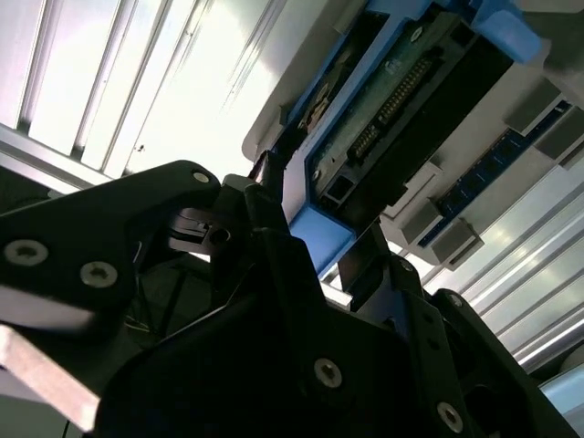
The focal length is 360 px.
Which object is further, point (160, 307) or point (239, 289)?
point (160, 307)

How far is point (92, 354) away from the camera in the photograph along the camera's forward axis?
0.204ft

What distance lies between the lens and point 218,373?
64 millimetres

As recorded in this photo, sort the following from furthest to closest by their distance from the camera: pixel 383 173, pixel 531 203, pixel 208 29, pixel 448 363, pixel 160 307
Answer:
pixel 160 307 > pixel 531 203 > pixel 208 29 > pixel 383 173 > pixel 448 363

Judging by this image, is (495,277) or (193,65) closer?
(193,65)

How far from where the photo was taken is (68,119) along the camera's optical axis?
10.45 inches

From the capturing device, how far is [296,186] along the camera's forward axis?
5.42 inches

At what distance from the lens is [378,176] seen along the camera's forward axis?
117mm

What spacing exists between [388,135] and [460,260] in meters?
0.224

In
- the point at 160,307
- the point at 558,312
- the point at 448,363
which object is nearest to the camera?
the point at 448,363

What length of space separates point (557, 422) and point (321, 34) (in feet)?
0.739

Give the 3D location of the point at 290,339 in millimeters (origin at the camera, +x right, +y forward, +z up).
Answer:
(0, 68, -23)

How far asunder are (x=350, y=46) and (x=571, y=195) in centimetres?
24.3

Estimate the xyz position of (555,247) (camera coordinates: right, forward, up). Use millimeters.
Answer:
(241, 326, -29)

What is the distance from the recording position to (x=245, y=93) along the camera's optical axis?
0.256 m

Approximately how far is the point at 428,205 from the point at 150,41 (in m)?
0.234

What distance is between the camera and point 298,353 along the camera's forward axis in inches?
2.60

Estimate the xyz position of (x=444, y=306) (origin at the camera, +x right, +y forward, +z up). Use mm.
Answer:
(50, 116, -29)

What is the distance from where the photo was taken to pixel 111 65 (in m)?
0.246

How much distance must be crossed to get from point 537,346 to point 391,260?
384mm

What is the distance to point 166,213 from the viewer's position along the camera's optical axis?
0.092 meters

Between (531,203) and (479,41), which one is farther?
(531,203)

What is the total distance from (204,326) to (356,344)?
3.4 cm
